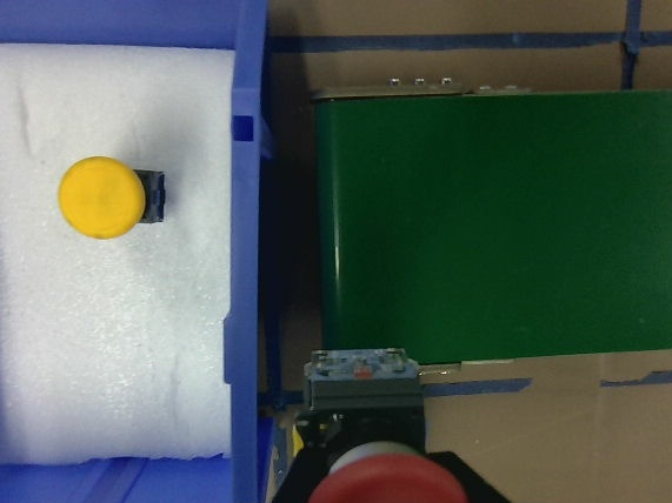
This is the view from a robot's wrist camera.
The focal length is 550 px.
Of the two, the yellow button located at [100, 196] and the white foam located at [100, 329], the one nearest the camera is the yellow button.
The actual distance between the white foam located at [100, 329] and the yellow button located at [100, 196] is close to 3 inches.
